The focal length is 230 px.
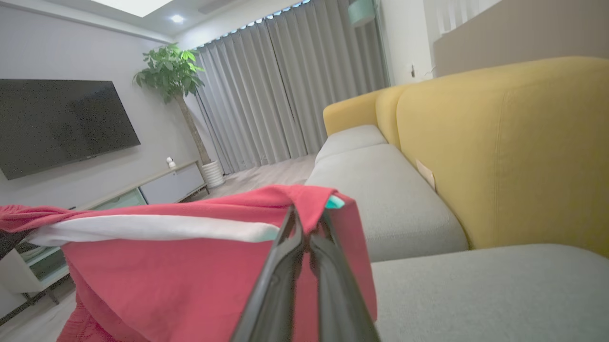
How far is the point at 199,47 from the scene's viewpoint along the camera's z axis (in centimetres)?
360.4

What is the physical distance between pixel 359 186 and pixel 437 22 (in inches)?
50.57

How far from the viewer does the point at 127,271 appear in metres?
0.157

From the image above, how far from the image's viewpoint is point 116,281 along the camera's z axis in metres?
0.158

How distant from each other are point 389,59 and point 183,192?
2.998 m

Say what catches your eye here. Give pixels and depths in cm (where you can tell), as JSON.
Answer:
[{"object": "dark wall television", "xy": [62, 124], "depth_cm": 189.0}, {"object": "leafy potted plant", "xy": [171, 71], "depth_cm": 291.3}, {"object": "small teal tag", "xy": [335, 202]}]

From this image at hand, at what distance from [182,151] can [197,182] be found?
0.719 m

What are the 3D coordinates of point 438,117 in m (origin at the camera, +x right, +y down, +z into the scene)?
(0.418, -0.227, 0.726)

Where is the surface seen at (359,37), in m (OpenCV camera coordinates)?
(0.756, -2.111, 3.194)

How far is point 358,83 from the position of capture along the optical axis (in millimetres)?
3403

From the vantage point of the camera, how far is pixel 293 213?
95mm

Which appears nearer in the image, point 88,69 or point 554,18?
point 554,18

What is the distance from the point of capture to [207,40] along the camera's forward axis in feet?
11.615

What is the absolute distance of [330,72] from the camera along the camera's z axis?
3413 millimetres

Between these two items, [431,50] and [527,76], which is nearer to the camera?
[527,76]

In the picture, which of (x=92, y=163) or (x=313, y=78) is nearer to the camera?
(x=92, y=163)

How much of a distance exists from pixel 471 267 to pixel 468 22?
1.138m

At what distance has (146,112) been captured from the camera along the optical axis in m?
2.906
